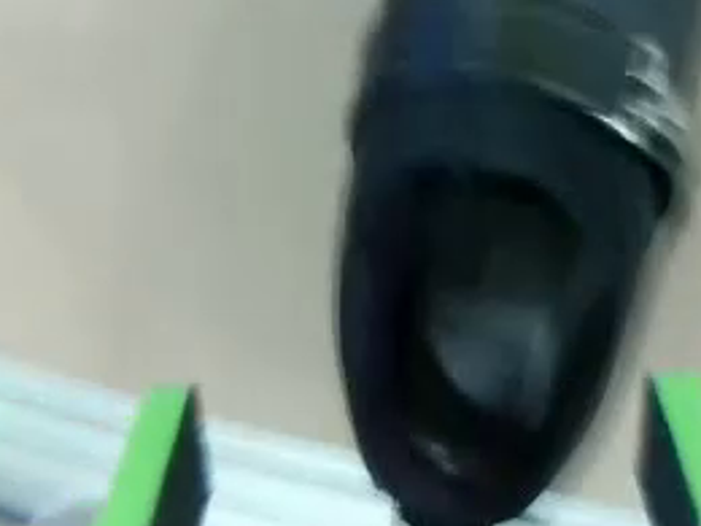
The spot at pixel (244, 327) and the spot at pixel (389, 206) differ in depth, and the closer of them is the spot at pixel (389, 206).
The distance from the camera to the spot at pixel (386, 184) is 0.201 meters.
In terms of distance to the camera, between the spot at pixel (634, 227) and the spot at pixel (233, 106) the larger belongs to the spot at pixel (233, 106).
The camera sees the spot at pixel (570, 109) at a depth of 0.191 meters.
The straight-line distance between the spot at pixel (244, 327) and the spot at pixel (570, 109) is 0.172 meters.
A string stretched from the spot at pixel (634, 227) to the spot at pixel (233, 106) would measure 0.144 meters.
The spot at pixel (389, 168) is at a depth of 0.200 meters.
